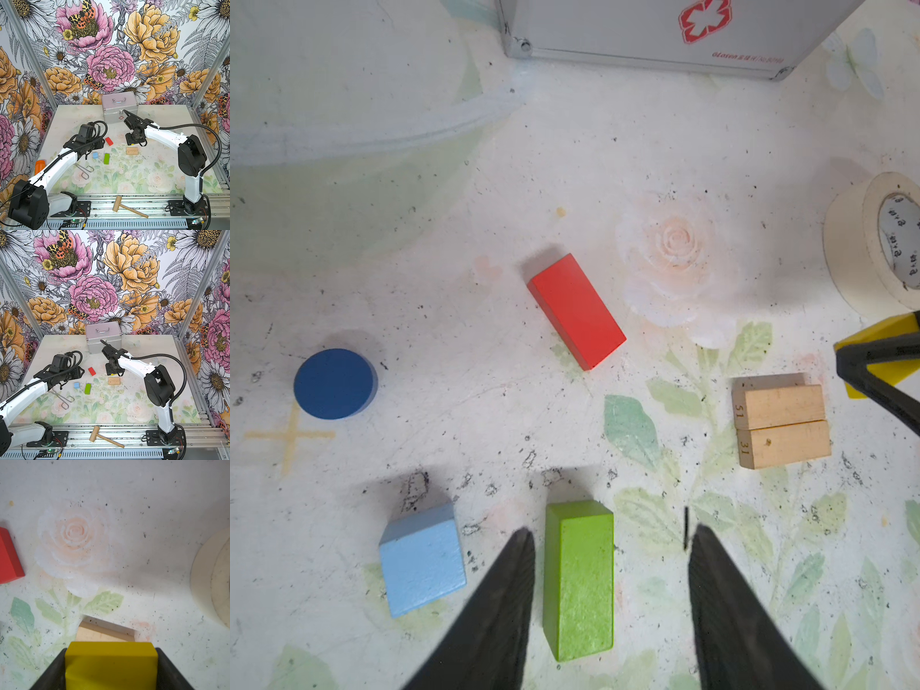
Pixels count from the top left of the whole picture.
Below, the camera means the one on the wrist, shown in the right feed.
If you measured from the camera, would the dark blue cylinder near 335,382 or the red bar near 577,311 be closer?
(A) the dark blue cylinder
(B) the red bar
A

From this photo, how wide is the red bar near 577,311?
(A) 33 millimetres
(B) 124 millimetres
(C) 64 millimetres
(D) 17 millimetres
A

